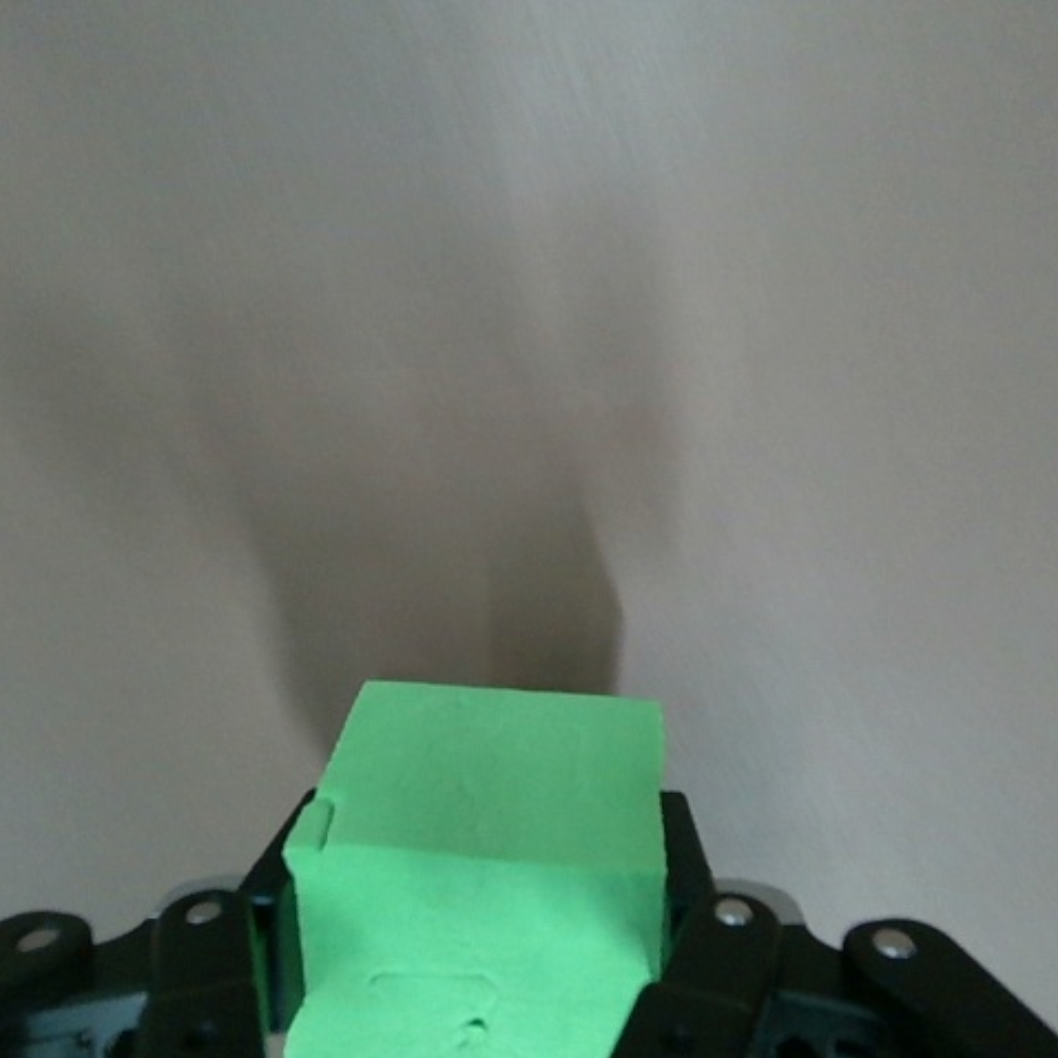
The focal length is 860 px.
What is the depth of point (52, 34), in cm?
16.7
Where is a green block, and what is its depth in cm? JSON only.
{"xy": [474, 853], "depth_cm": 12.8}
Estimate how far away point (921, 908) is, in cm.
21.8
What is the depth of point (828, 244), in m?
0.17
